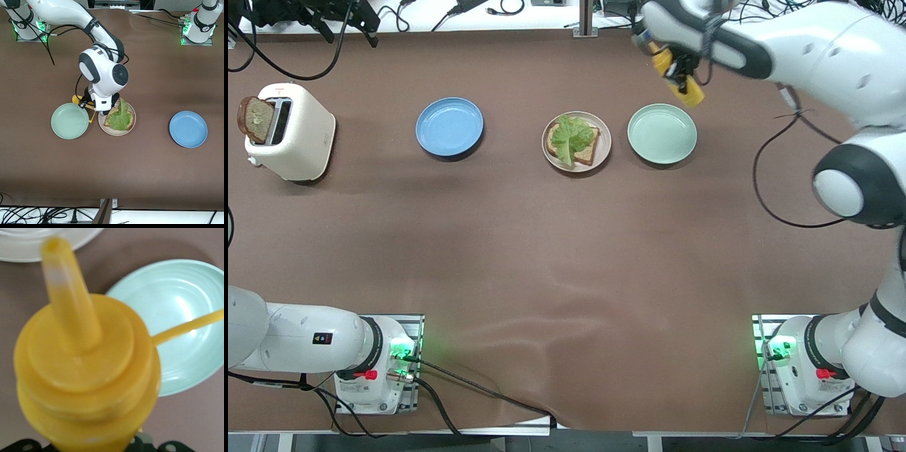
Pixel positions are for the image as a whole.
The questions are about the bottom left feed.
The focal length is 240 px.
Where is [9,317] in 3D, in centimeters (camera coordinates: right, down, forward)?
(-11.5, -2.5, 27.6)

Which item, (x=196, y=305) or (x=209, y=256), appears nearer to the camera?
(x=209, y=256)

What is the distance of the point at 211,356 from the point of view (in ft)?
1.094

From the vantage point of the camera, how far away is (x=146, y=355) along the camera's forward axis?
11.9 centimetres

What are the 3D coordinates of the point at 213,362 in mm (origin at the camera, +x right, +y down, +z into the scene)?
(143, 32, 333)

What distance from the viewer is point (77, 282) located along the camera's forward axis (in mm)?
105

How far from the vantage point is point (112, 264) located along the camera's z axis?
254mm

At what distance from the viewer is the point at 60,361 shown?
116mm

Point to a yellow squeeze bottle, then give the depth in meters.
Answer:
(85,371), 0.114 meters

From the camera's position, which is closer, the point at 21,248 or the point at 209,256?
the point at 21,248

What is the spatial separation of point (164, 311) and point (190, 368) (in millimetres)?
106

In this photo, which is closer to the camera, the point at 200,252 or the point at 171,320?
the point at 200,252

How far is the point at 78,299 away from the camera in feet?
0.342

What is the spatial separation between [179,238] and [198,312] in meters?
0.098

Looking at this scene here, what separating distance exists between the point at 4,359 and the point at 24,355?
7.62 inches

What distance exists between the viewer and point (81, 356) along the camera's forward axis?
0.114 metres

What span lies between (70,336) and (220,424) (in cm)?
46.0

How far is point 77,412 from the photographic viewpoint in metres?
0.126

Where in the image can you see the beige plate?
(36, 236)
